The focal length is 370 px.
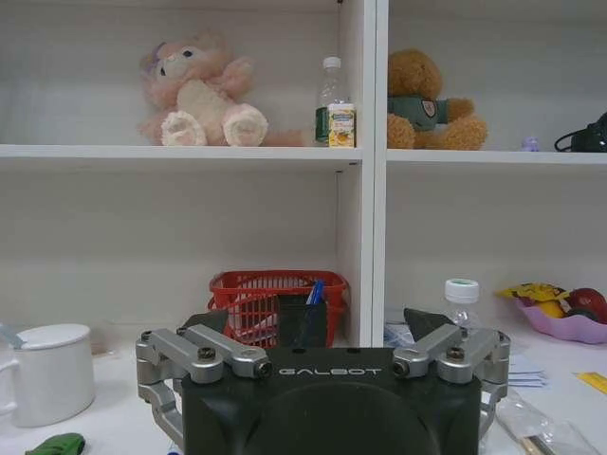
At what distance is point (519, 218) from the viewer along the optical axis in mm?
844

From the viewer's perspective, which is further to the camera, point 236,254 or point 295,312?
point 236,254

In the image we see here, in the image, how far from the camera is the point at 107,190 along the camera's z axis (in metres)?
0.777

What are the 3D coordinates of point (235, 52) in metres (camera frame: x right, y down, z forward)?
(-0.132, -0.376, 0.775)

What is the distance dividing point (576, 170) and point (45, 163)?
945 millimetres

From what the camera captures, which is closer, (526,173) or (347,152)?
(347,152)

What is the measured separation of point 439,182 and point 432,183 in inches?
0.69

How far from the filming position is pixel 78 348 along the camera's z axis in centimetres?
44.8

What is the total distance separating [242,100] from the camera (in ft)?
2.586

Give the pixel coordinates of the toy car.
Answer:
[55, 444]

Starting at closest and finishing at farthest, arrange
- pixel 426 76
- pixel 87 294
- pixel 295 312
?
pixel 295 312 → pixel 426 76 → pixel 87 294

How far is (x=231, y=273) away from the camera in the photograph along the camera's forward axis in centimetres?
78.5

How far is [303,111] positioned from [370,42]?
0.843ft

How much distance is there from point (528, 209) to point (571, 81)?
0.307 meters

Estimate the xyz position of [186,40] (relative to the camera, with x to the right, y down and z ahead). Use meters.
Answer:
(-0.216, -0.367, 0.707)

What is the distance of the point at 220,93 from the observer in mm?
686

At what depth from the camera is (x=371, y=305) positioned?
0.588 m

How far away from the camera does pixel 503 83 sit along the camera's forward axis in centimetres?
82.2
